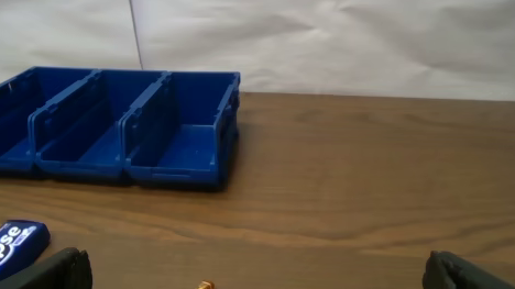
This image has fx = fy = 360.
> Are the gripper fingertips closer than 50 cm to the blue pack near (17,243)? Answer yes or no.
yes
> Measure the sideways offset of the blue three-part tray near (68,122) from the jaws.
22.6 cm left
> Tell me whether the jaws would still fall short of the blue three-part tray near (68,122) once pushed 20 cm along their axis. Answer yes or no.
yes
